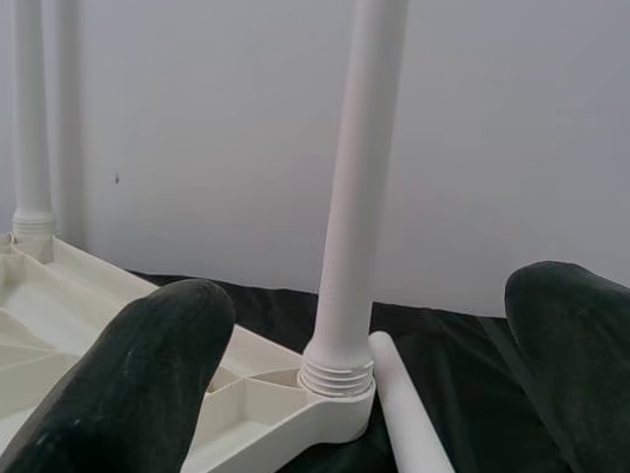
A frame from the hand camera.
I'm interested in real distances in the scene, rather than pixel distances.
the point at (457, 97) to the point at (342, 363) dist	32.9 cm
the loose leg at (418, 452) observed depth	27.2 cm
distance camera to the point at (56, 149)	62.5 cm
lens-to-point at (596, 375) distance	7.0 cm
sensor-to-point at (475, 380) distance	42.2 cm
